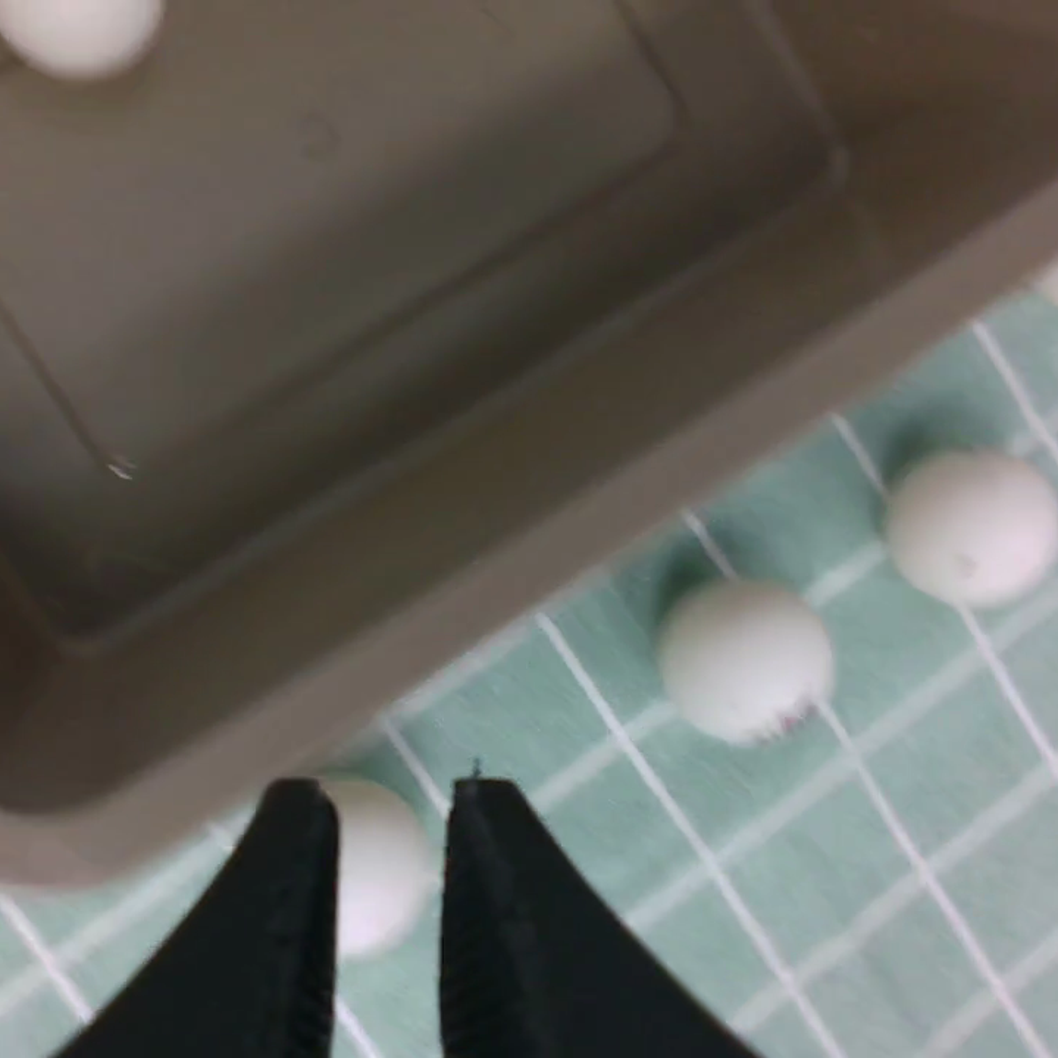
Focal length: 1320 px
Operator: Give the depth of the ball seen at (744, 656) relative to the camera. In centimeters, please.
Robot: 30.4
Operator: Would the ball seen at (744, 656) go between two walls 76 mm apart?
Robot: yep
